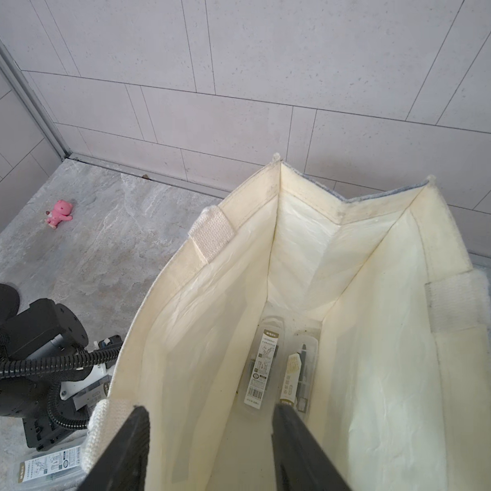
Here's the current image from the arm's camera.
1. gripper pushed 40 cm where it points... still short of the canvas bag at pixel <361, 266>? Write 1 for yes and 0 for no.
0
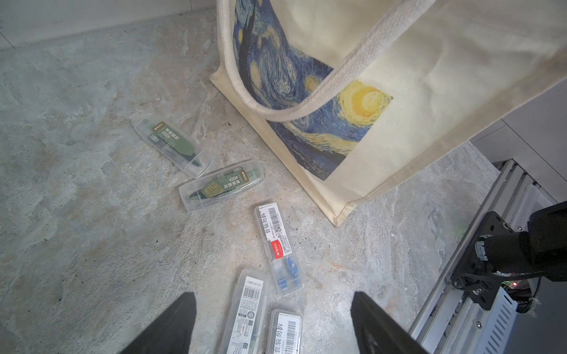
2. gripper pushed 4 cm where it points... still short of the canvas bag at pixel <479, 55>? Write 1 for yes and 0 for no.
1
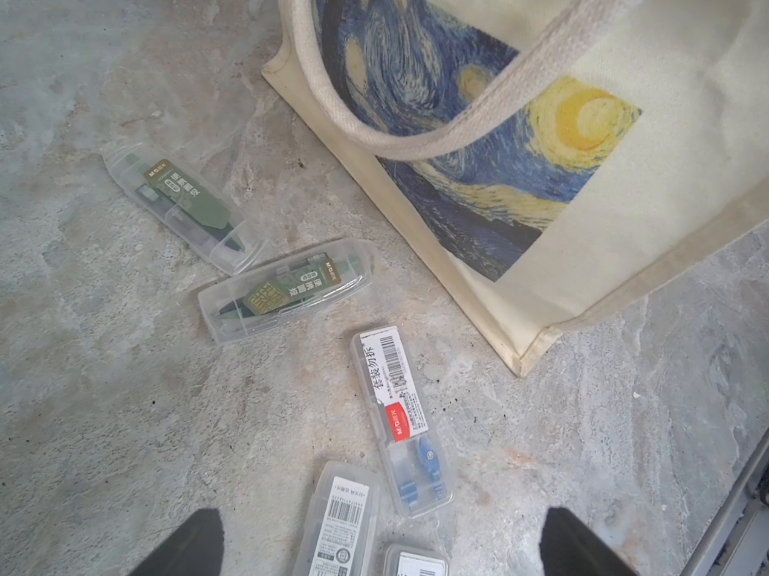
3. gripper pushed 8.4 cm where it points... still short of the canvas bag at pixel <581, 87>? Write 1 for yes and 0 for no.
1
